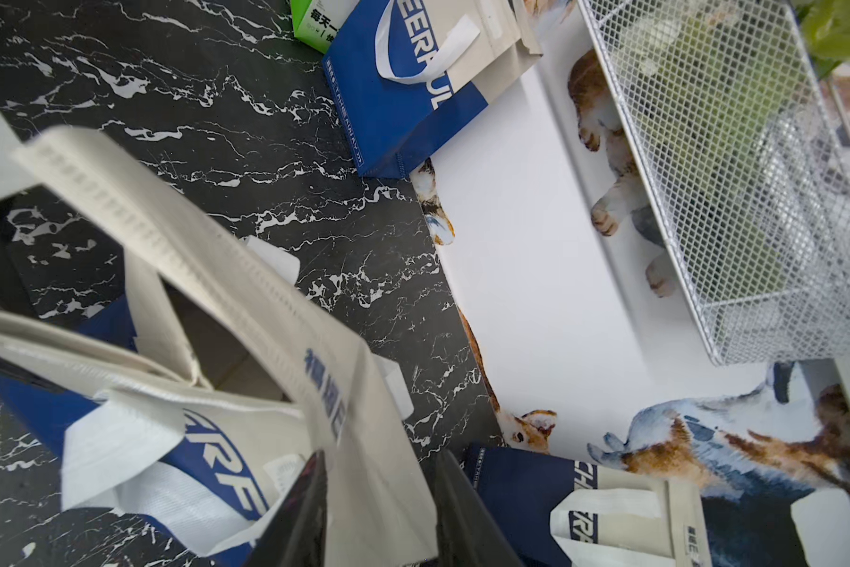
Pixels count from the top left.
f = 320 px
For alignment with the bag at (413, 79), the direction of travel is right.
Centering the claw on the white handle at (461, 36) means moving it 8.5 cm right and 16.6 cm up.
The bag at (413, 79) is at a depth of 40.3 cm.
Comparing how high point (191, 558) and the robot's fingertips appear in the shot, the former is lower.
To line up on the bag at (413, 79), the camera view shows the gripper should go up.
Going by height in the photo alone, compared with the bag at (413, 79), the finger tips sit lower.
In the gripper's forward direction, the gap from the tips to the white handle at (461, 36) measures 38.0 cm.
